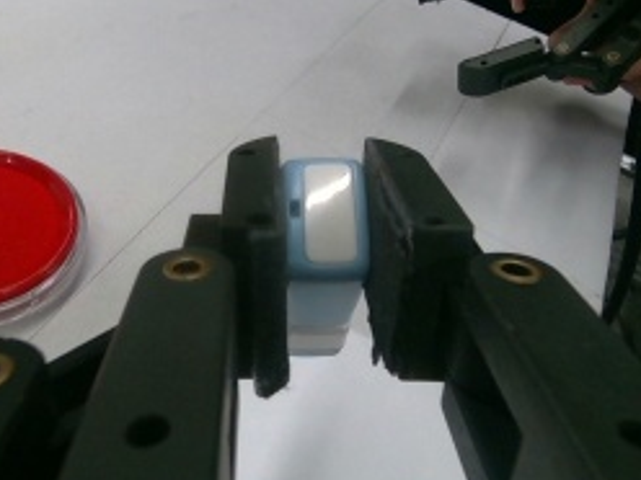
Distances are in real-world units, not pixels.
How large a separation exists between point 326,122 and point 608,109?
22.7 centimetres

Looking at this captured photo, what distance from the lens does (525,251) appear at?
0.295 m

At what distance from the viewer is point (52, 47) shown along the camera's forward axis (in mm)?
291

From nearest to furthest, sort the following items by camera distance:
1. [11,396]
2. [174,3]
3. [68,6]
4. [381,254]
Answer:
[11,396] < [381,254] < [68,6] < [174,3]

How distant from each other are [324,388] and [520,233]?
150 millimetres

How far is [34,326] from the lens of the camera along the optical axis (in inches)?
7.67

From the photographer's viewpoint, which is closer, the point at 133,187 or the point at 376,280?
the point at 376,280

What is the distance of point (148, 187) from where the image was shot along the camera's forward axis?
251mm

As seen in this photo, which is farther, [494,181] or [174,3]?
[174,3]

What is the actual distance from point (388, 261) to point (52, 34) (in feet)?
0.930

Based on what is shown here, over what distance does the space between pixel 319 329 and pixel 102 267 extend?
12.9cm

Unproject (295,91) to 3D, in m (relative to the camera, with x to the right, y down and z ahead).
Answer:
(-0.015, -0.087, 0.327)

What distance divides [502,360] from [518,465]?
1.2 centimetres

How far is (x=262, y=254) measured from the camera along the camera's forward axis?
0.281 ft

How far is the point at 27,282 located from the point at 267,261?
0.142 meters

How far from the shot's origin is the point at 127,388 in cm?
5.7

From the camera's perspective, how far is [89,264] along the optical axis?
0.713ft

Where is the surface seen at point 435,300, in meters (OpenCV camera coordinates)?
(0.018, 0.009, 0.089)

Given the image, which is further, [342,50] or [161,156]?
[342,50]

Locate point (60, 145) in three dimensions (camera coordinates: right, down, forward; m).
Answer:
(-0.120, -0.044, 0.251)

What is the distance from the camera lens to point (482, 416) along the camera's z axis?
0.081m

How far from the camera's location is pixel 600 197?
0.343 m

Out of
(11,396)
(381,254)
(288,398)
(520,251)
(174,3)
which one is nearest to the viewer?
(11,396)
